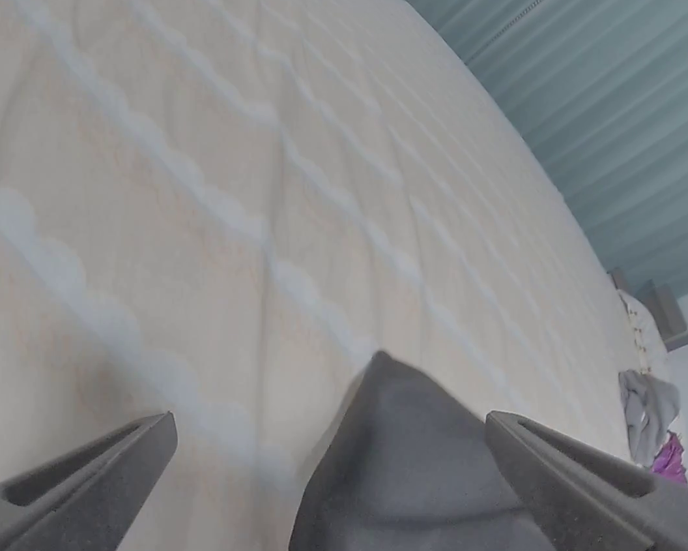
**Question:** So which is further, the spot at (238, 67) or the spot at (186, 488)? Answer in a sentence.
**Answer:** Of the two, the spot at (238, 67) and the spot at (186, 488), the farther is the spot at (238, 67).

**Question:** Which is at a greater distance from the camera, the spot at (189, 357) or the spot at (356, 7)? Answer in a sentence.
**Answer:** Given the spot at (189, 357) and the spot at (356, 7), the farther one from the lens is the spot at (356, 7).

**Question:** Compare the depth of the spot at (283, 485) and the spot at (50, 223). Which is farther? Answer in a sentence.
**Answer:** Of the spot at (283, 485) and the spot at (50, 223), the more remote from the camera is the spot at (283, 485).

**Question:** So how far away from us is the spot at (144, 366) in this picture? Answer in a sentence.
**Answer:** The distance from the camera to the spot at (144, 366) is 109mm.

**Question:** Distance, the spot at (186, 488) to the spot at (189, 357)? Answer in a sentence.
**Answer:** Taking depth into account, the spot at (186, 488) and the spot at (189, 357) are 48mm apart.

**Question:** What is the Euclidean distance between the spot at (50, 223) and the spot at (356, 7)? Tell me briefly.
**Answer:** Straight-line distance, the spot at (50, 223) to the spot at (356, 7): 619mm.

